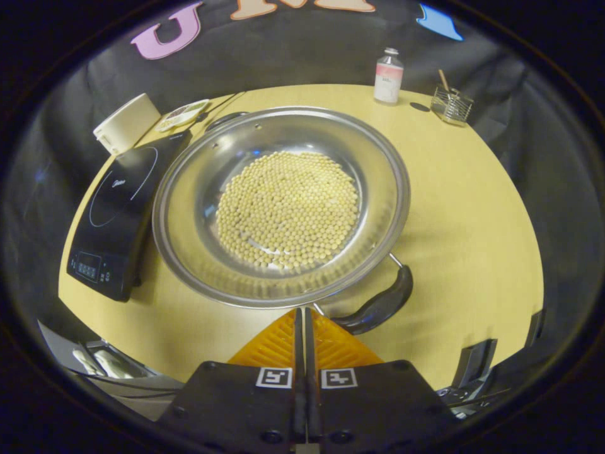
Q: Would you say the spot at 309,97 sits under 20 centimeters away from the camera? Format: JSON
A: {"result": false}
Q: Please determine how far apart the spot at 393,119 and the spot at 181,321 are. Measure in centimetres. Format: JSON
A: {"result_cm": 55.0}
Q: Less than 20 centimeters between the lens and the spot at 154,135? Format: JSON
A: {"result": false}
